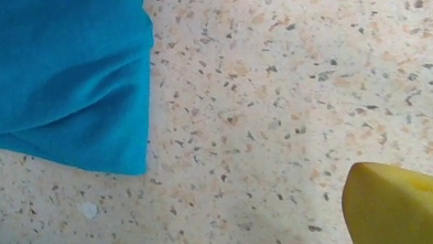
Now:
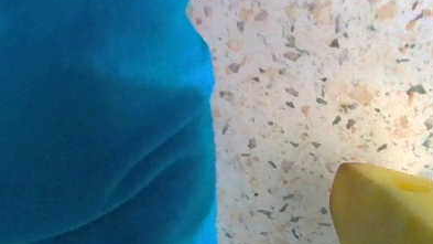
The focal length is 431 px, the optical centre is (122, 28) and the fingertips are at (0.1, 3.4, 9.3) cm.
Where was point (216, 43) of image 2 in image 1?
[163, 29]
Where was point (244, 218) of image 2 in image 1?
[166, 145]
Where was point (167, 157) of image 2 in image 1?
[116, 81]
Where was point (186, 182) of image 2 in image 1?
[127, 103]
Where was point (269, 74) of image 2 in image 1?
[190, 51]
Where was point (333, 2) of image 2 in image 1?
[230, 11]
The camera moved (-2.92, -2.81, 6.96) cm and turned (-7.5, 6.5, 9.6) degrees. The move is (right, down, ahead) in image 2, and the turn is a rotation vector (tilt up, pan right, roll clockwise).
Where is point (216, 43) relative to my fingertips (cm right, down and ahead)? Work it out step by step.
Match in image 1: (163, 29)
Lens distortion: small
With the camera's turn undone = (163, 29) rotated by (7.5, -6.5, -9.6) degrees = (109, -30)
Disparity in x = 109 - 216 = -107 px
Pixels from centre = 109 - 122 = -13 px
Depth = (focal length * move right - pixels from centre * move ahead) / disparity = (431 * (-2.92) - (-13) * 6.96) / (-107) = (-1258.52 - (-90.48)) / (-107) = -1168.04 / (-107) = 10.9 cm
Right of the camera = (x - centre x) * depth / focal length = (216 - 122) * 10.9 / 431 = 2.4 cm
Down from the camera = (y - centre y) * depth / focal length = (43 - 28) * 10.9 / 431 = 0.4 cm
Offset = (right, down, depth) - fingertips = (2.4, 0.4, 10.9) - (0.1, 3.4, 9.3) = (2.3, -3.0, 1.6) cm
If I closed now, would that point be between the fingertips? no
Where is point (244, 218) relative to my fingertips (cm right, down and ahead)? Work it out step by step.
Match in image 1: (166, 145)
Lens distortion: small
With the camera's turn undone = (166, 145) rotated by (7.5, -6.5, -9.6) degrees = (130, 81)
Disparity in y = 81 - 218 = -137 px
Pixels from centre = 81 - 28 = 53 px
Depth = (focal length * move down - pixels from centre * move ahead) / disparity = (431 * (-2.81) - 53 * 6.96) / (-137) = (-1211.11 - 368.88) / (-137) = -1579.99 / (-137) = 11.5 cm
Right of the camera = (x - centre x) * depth / focal length = (244 - 122) * 11.5 / 431 = 3.3 cm
Down from the camera = (y - centre y) * depth / focal length = (218 - 28) * 11.5 / 431 = 5.1 cm
Offset = (right, down, depth) - fingertips = (3.3, 5.1, 11.5) - (0.1, 3.4, 9.3) = (3.2, 1.7, 2.2) cm
If I closed now, would that point be between the fingertips? no
